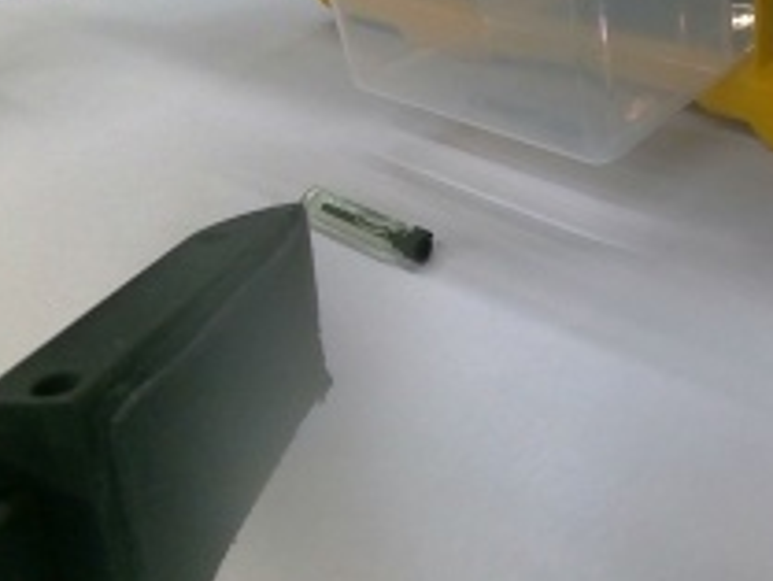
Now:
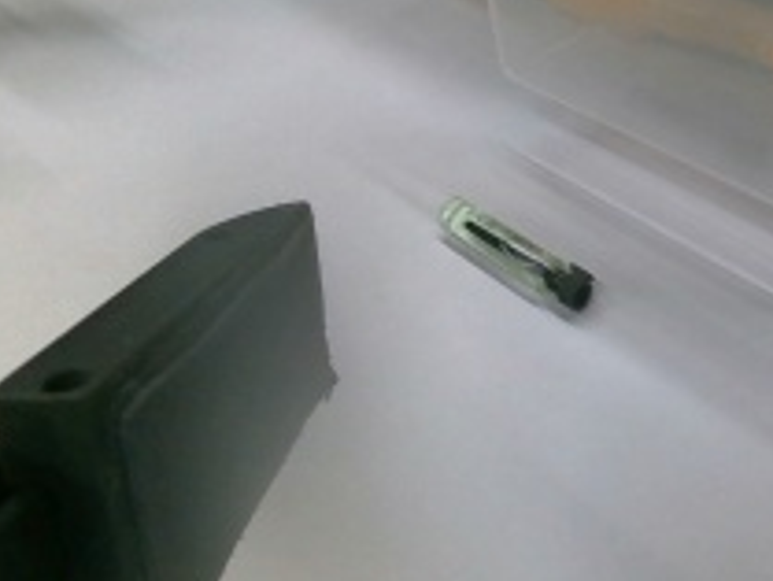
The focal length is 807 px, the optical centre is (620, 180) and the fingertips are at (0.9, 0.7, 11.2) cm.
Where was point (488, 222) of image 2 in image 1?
[342, 202]
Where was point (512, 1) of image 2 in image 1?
[370, 36]
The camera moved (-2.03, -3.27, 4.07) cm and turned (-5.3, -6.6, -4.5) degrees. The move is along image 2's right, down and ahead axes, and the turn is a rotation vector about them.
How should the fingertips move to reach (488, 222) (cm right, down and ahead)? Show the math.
Match in image 1: (342, 202)
Lens distortion: small
Corrected for the turn = (342, 202) rotated by (5.3, 6.6, 4.5) degrees = (444, 110)
Disparity in y = 110 - 222 = -112 px
Pixels from centre = 110 - 180 = -70 px
Depth = (focal length * move down - pixels from centre * move ahead) / disparity = (807 * (-3.27) - (-70) * 4.07) / (-112) = (-2638.89 - (-284.9)) / (-112) = -2353.99 / (-112) = 21.0 cm
Right of the camera = (x - centre x) * depth / focal length = (488 - 620) * 21.0 / 807 = -3.4 cm
Down from the camera = (y - centre y) * depth / focal length = (222 - 180) * 21.0 / 807 = 1.1 cm
From the fingertips = (right, down, depth) - fingertips = (-3.4, 1.1, 21.0) - (0.9, 0.7, 11.2) = (-4.3, 0.4, 9.8) cm
Between the fingers? no
